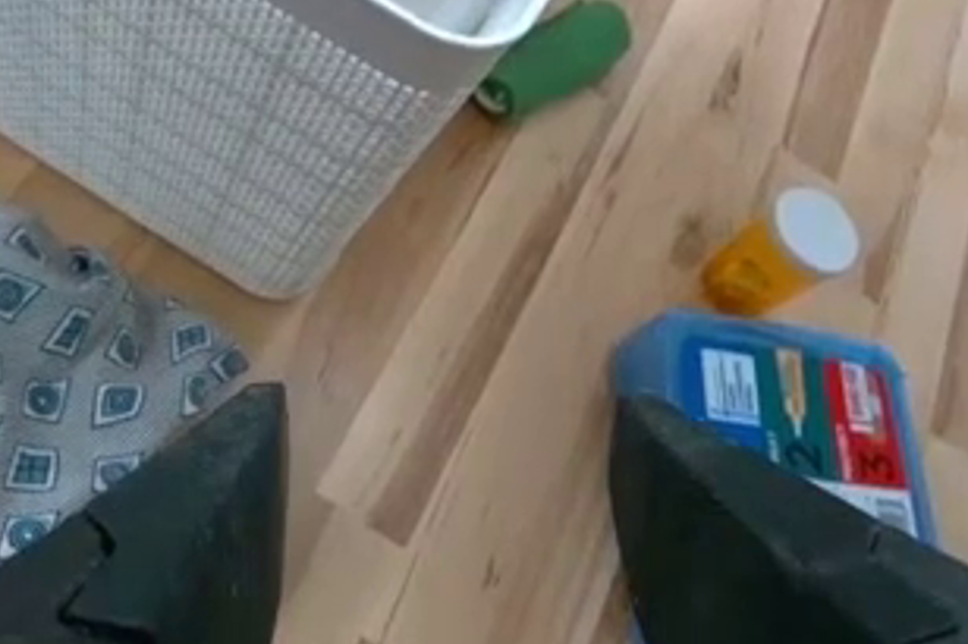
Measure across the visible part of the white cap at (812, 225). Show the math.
Physical size ≈ 4.5 cm
Edges: (781, 193), (849, 262)
Size in pixels = √((849 − 781)² + (262 − 193)²) = 97 px
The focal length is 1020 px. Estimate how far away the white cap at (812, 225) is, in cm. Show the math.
Distance from the camera = focal length × physical size ÷ size in pixels = 1020 × 4.5 ÷ 97 = 47.3 cm
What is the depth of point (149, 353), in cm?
38.2
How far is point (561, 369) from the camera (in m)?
0.481
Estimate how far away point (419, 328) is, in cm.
46.9
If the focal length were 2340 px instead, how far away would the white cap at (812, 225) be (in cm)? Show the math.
Distance from the camera = focal length × physical size ÷ size in pixels = 2340 × 4.5 ÷ 97 = 108.6 cm
